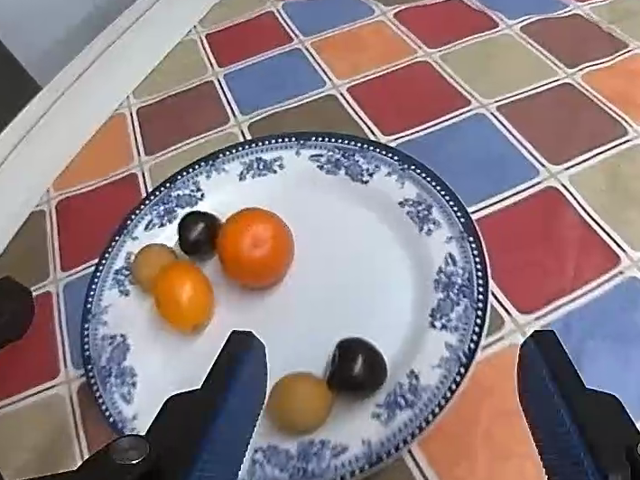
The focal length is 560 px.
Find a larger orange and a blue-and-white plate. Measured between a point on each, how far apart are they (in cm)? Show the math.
Larger orange: pixel (255, 241), depth ≈ 27.0 cm
Blue-and-white plate: pixel (391, 266), depth ≈ 29.0 cm
Difference across the image ≈ 6.8 cm
Depth difference = 29.0 − 27.0 = 2.0 cm
Straight-line distance = √(difference across the image² + depth difference²) = √(6.8² + 2.0²) = 7.1 cm
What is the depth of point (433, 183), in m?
0.311
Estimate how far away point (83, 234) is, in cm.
32.8
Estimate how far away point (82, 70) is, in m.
0.469
